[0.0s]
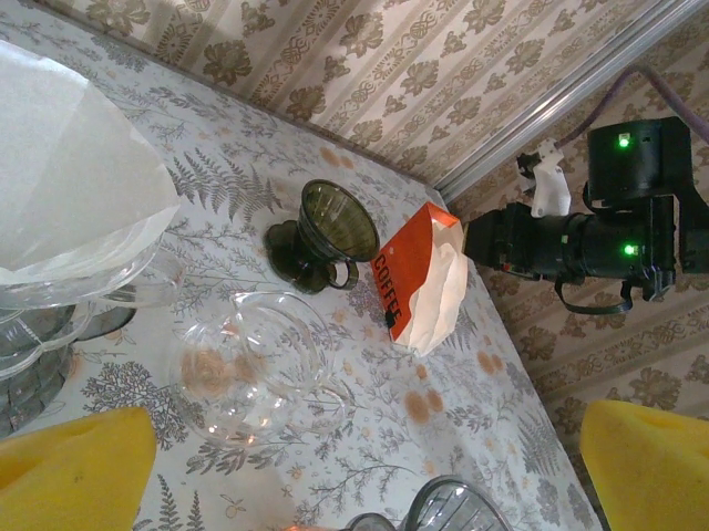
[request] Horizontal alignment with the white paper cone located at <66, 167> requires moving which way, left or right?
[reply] left
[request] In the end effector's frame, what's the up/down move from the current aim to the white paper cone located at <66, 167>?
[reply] 2.9 centimeters up
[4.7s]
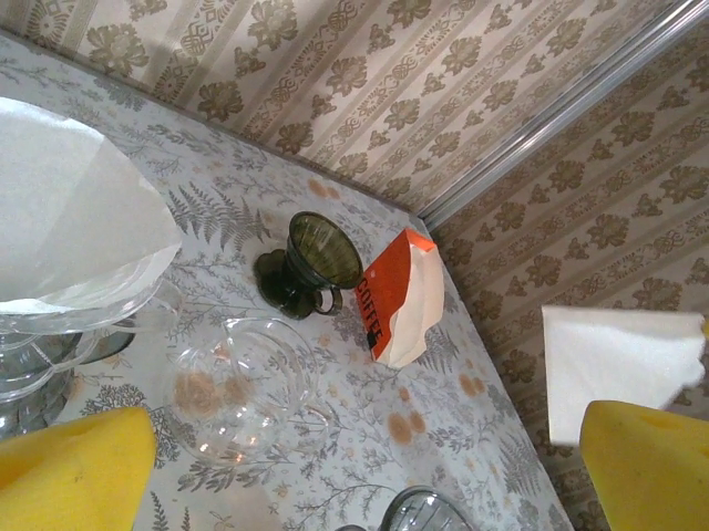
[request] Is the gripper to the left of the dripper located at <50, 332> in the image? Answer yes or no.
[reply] no
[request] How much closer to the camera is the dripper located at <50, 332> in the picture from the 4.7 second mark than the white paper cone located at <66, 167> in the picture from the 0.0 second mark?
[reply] 2.9 centimeters
